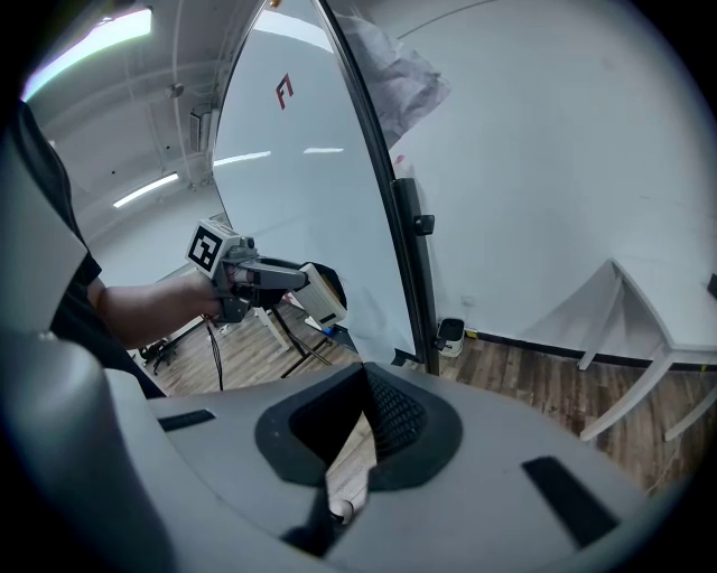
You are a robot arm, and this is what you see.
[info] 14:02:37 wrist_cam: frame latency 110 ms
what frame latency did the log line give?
110 ms

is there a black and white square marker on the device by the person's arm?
yes, there's a black and white square marker on it.

Is the spot @ (322, 294) more in the foreground than the point at (368, 153)?
No

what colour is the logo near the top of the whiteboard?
the logo is red.

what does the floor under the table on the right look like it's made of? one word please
wood

